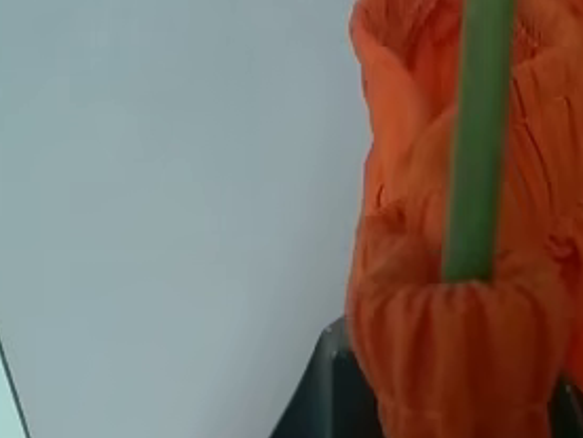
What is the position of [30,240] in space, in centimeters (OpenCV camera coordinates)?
(-10.2, 0.9, 33.3)

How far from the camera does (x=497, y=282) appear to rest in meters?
0.06

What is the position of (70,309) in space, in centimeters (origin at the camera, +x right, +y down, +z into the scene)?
(-8.3, 3.5, 31.7)

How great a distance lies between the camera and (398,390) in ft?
0.19

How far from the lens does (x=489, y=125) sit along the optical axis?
0.206 feet

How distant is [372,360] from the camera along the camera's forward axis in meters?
0.06

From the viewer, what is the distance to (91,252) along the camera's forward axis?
31.8cm

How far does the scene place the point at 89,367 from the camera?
30.7cm

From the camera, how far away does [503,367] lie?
0.06 metres

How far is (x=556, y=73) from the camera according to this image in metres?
0.10

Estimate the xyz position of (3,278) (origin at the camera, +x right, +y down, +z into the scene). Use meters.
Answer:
(-0.114, 0.024, 0.335)

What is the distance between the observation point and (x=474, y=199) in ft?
0.21
